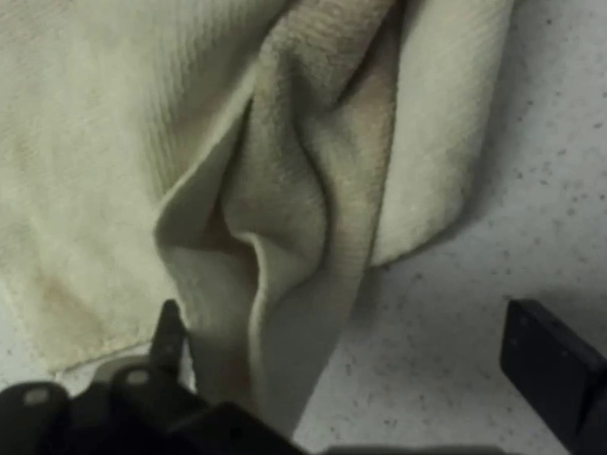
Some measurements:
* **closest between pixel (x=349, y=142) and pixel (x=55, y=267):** pixel (x=349, y=142)
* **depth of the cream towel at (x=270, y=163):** 15 cm
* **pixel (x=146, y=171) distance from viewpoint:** 15 cm
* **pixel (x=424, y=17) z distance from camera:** 14 cm
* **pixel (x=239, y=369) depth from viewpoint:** 14 cm
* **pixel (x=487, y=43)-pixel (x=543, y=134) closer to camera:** pixel (x=487, y=43)
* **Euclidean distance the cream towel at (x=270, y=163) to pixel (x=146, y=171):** 3 cm
